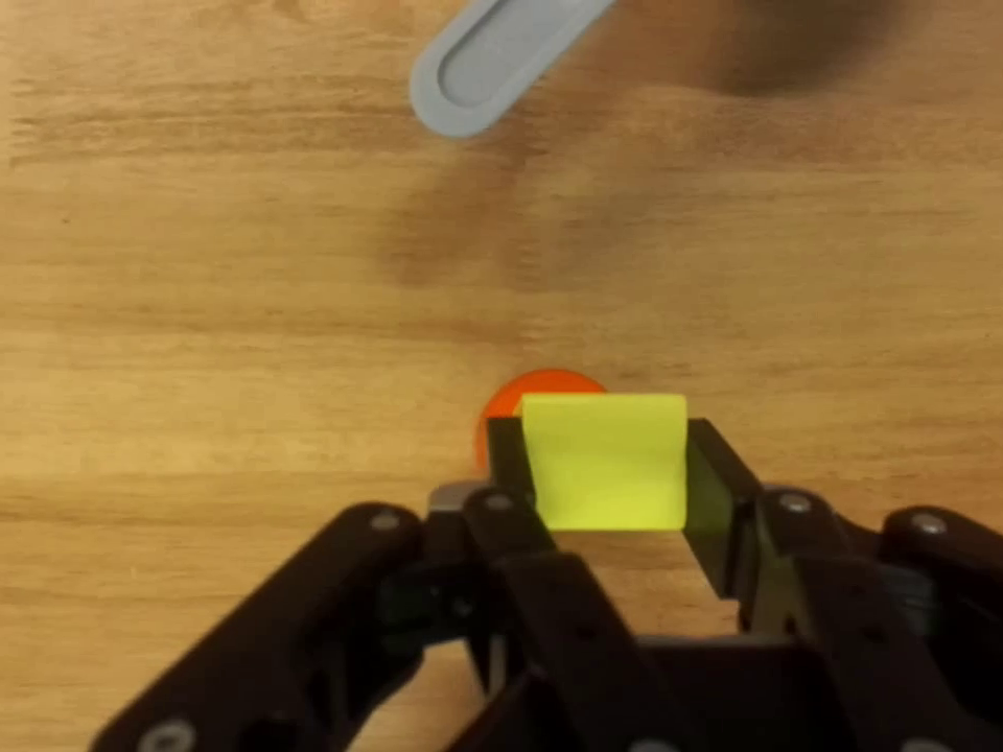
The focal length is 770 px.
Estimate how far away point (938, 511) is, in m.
0.12
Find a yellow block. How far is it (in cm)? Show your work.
Pixel: (606, 440)
Opposite edges: (603, 394), (603, 530)
Size in pixels = 530 − 394 = 136 px
True size ≈ 2.8 cm
Depth = focal length × true size ÷ size in pixels = 770 × 2.8 ÷ 136 = 15.9 cm
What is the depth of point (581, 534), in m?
0.20
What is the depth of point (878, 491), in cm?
20.0
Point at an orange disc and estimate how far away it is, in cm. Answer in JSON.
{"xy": [551, 379], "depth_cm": 18.9}
